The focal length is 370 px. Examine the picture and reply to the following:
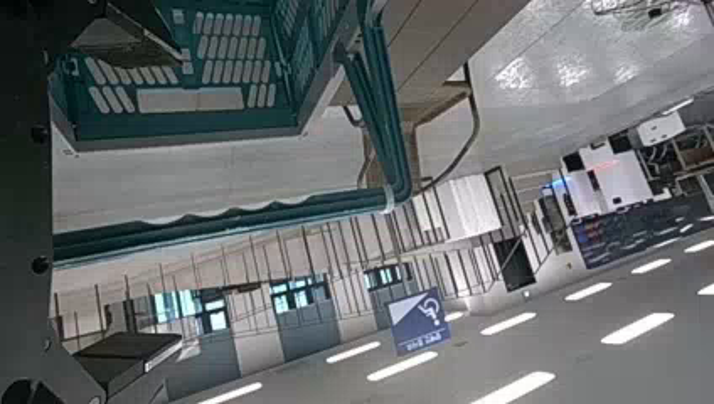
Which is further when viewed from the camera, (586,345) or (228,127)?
(586,345)

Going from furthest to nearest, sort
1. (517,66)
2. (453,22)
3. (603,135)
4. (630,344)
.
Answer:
1. (603,135)
2. (630,344)
3. (517,66)
4. (453,22)

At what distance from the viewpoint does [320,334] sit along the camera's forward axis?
8.005 meters

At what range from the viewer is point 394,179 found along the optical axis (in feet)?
0.696

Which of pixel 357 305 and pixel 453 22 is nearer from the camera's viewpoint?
pixel 453 22

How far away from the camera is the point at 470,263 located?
701.2 cm

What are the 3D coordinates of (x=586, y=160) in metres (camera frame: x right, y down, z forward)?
(3.564, -0.717, 5.689)

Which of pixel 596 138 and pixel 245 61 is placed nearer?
pixel 245 61

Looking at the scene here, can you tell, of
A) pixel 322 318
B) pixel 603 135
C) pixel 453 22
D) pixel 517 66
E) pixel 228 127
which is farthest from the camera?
pixel 322 318

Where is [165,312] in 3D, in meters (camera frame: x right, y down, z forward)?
(-3.707, 2.037, 6.968)

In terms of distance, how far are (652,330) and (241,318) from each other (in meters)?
6.748

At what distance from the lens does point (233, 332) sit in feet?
24.419

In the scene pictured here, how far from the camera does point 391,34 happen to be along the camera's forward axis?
0.496 metres

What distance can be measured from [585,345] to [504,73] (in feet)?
11.853

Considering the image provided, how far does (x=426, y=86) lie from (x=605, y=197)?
619.1cm

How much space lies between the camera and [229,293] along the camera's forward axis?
7.406 m

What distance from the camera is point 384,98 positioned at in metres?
0.215

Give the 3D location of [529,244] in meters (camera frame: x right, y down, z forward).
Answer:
(3.342, 0.760, 7.154)

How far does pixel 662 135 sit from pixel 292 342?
7.350m

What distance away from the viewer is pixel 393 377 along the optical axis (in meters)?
5.086

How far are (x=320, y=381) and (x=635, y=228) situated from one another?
765.5cm

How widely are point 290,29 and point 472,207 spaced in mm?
5290

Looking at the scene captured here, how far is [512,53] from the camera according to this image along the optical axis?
2.353 metres
